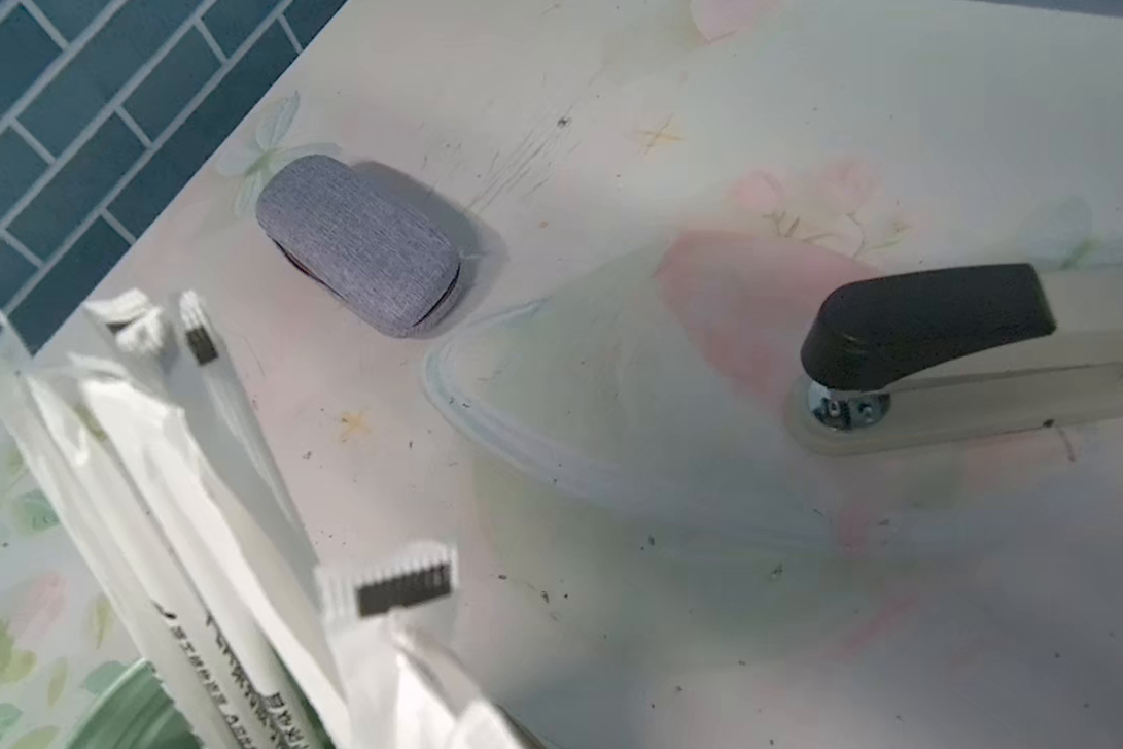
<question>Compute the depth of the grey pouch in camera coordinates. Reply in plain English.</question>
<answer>The grey pouch sits about 0.372 meters away.</answer>
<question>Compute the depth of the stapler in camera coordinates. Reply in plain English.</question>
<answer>The stapler sits about 0.222 meters away.</answer>
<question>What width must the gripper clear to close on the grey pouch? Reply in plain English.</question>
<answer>I'd estimate 0.057 meters.</answer>
